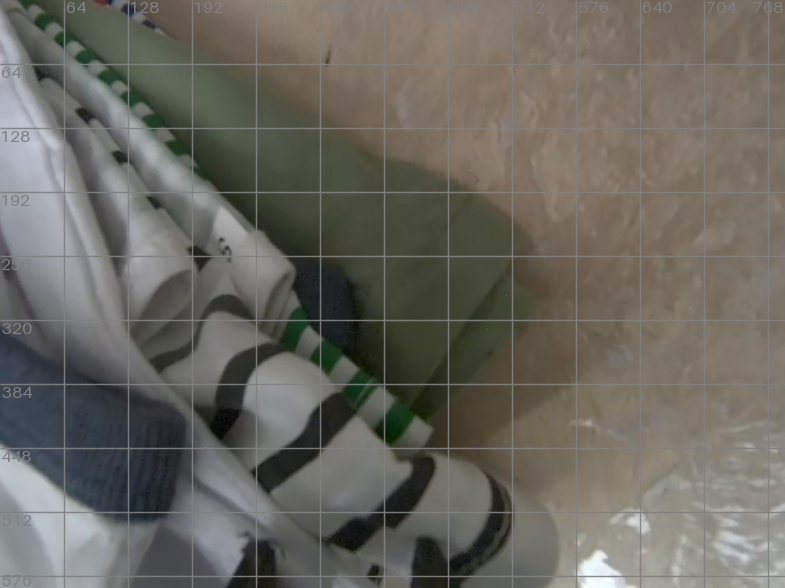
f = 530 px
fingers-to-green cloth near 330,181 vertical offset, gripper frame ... up 5.2 centimeters
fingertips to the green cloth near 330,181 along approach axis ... 5.8 centimeters
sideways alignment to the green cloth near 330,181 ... left 0.4 centimeters
